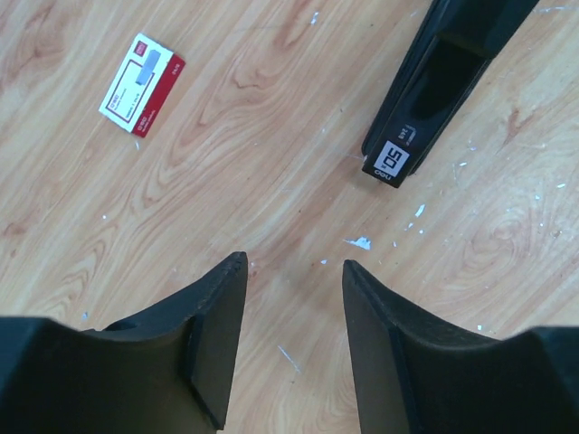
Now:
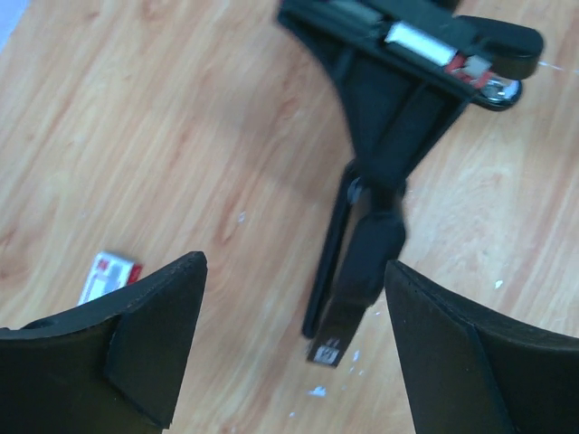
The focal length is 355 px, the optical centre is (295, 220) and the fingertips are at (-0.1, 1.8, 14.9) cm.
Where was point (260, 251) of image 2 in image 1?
[329, 62]
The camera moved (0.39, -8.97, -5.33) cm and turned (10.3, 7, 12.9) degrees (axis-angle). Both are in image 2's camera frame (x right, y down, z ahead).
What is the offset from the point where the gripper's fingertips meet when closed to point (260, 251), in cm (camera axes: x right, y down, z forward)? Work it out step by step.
In image 1: (329, 62)
Lens distortion: small
With the camera's turn undone = (329, 62) rotated by (-10.3, -7, -12.9) degrees = (258, 134)
Shift in y = 134 - 251 = -117 px
Pixels from centre = 134 - 220 = -86 px
Depth = (focal length · move down - pixels from centre · move ahead) / shift = (355 · (-8.97) - (-86) · (-5.33)) / (-117) = (-3184.35 - 458.38) / (-117) = -3642.73 / (-117) = 31.1 cm
Right of the camera = (x - centre x) · depth / focal length = (260 - 295) · 31.1 / 355 = -3.1 cm
Down from the camera = (y - centre y) · depth / focal length = (251 - 220) · 31.1 / 355 = 2.7 cm
From the fingertips = (right, down, depth) - fingertips = (-3.1, 2.7, 31.1) - (-0.1, 1.8, 14.9) = (-3.0, 0.9, 16.2) cm
Between the fingers? no
